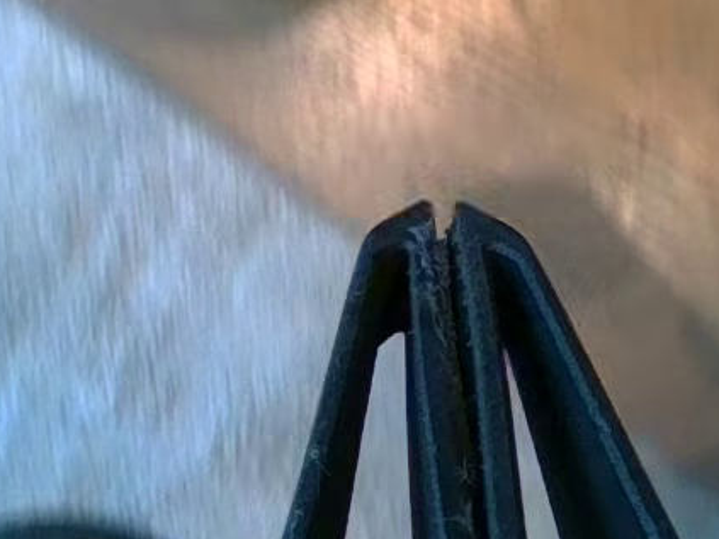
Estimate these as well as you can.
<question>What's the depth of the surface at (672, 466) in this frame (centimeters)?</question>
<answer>Roughly 63.4 centimeters.</answer>
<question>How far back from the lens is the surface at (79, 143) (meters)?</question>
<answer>Roughly 0.603 meters.</answer>
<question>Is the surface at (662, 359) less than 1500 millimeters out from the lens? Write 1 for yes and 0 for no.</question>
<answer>1</answer>
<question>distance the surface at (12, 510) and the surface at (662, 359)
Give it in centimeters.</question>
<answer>Roughly 37.1 centimeters.</answer>
